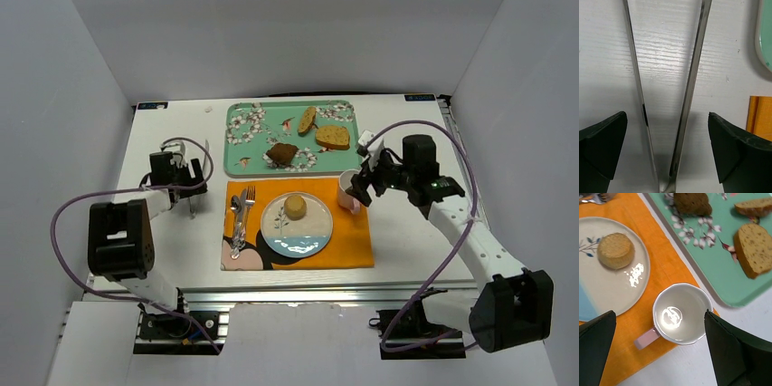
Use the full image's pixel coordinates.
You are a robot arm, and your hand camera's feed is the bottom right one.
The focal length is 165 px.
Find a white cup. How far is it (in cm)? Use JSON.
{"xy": [681, 298], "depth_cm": 26.3}
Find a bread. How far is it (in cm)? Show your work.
Pixel: (615, 250)
Endpoints: (597, 256), (634, 246)
Apparent span = sqrt((634 - 597)**2 + (256 - 246)**2) = 38 px
True span ~ 6.7 cm
Depth = focal length * true span / apparent span = 165 * 6.7 / 38 = 29.1 cm
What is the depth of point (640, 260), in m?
0.330
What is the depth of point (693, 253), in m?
0.357
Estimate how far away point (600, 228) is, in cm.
33.3
